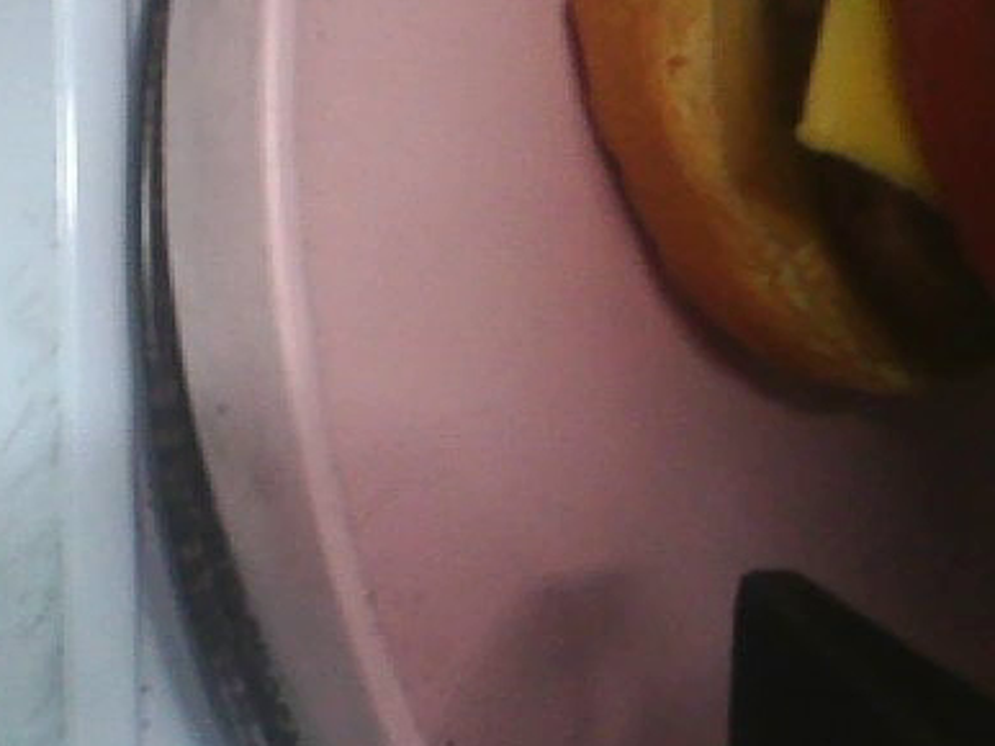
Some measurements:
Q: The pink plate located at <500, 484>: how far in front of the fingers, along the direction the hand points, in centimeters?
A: 4.0 centimeters.
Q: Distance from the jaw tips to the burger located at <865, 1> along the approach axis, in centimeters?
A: Around 3.2 centimeters to go.
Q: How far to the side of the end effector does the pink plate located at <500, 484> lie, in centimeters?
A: That's 2.1 centimeters right.
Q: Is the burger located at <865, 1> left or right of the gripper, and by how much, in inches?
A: From here, 2.1 inches right.
